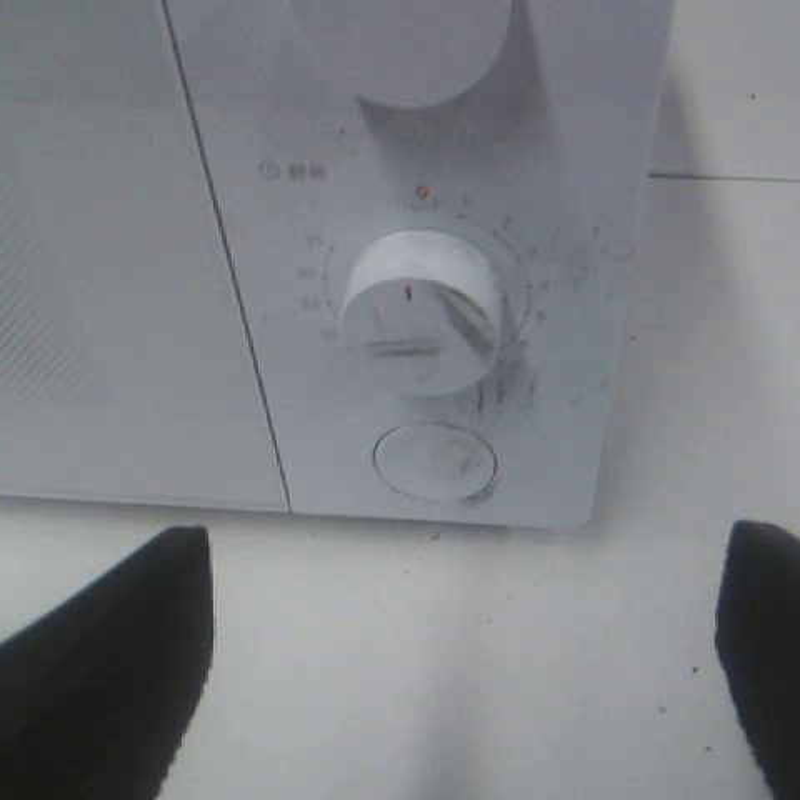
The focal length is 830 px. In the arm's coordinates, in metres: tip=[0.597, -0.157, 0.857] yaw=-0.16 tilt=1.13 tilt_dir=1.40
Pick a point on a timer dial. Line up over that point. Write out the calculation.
Timer dial: pixel (422, 312)
Spot straight below the gripper: below the picture
Offset right in the picture ≈ -0.009 m
Offset up in the picture ≈ 0.074 m
Picture right, in the arm's axes = (cos(yaw), sin(yaw)) = (cos(-0.16), sin(-0.16)) = (0.987, -0.159)
Picture up, in the arm's axes = (-sin(yaw), cos(yaw)) = (0.159, 0.987)
Move = offset right × picture right + offset up × picture up = -0.009 × (0.987, -0.159) + 0.074 × (0.159, 0.987) = (0.003, 0.074) m
Target = tip + move = (0.597, -0.157) + (0.003, 0.074) = (0.600, -0.083) m
Distance to move = √(0.003² + 0.074²) = 0.074 m
Already lined up (within 0.02 m)? 0.074 ≥ 0.02, so no
